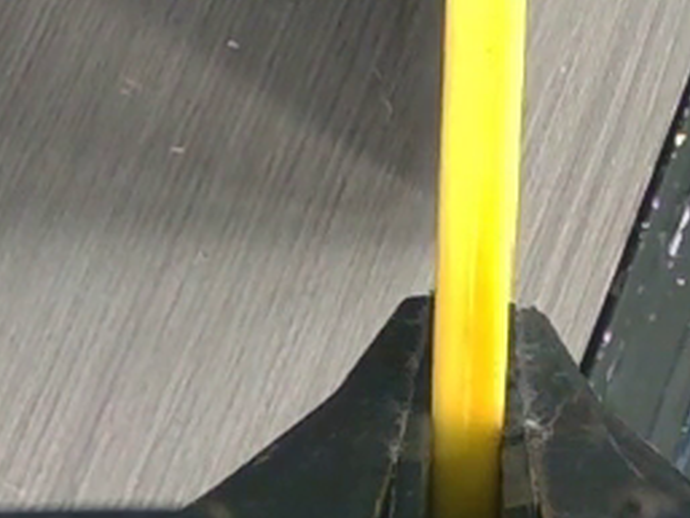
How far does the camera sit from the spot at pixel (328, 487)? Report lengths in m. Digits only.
0.088
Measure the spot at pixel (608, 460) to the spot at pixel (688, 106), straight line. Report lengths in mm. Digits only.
370
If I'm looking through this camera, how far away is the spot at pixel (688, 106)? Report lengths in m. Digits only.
0.436
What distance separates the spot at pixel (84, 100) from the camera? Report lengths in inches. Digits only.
12.7
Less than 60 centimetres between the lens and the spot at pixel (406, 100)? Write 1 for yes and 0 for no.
1
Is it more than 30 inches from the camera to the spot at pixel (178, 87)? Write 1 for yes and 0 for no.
0
